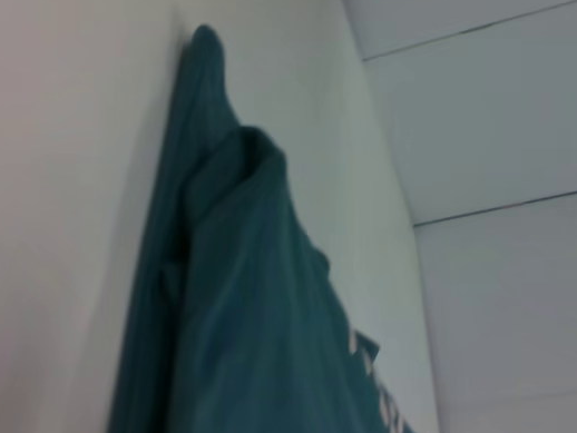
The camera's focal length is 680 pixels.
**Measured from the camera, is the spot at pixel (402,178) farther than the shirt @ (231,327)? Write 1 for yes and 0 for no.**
1

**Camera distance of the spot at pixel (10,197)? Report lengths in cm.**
18.0 cm.

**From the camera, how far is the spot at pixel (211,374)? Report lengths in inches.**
8.4 in.

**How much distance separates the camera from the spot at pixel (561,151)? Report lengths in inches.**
44.4 in.

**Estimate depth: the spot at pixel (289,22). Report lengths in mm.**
573 mm.

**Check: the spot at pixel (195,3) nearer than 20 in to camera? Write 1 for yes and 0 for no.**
1

